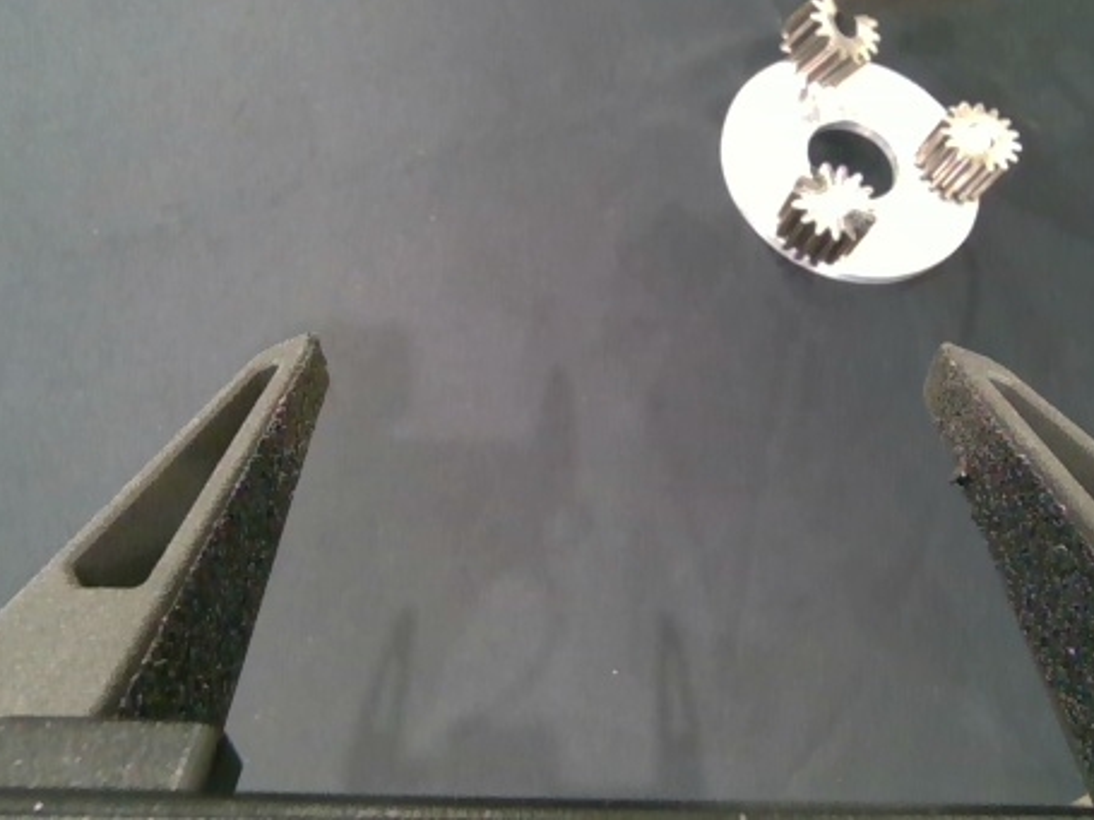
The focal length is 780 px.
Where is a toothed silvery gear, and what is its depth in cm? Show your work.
Location: (965, 155)
Edge pixels: (938, 128), (997, 177)
Apparent span = √((997 - 938)² + (177 - 128)²) = 77 px
Real span ≈ 2.2 cm
Distance = focal length × real span / apparent span = 780 × 2.2 / 77 = 22.3 cm
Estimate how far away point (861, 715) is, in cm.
31.2
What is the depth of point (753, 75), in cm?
43.0
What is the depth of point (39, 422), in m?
0.316
